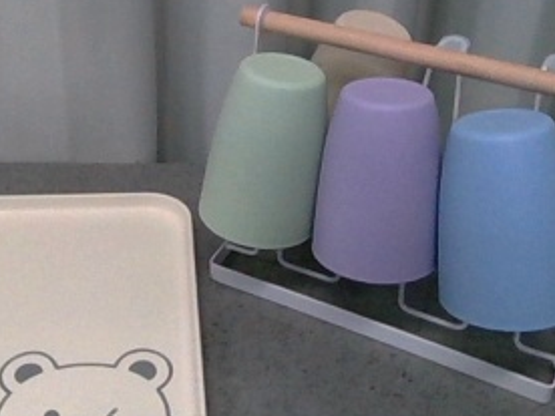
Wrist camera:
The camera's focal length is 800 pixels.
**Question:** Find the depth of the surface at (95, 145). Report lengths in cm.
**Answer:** 68.2 cm

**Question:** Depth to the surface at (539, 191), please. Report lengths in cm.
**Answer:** 42.9 cm

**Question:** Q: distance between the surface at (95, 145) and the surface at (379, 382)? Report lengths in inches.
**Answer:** 12.8 in

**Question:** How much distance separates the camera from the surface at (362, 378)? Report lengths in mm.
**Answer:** 501 mm

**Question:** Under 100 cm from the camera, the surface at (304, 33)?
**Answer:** Yes

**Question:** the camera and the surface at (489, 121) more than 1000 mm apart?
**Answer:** No

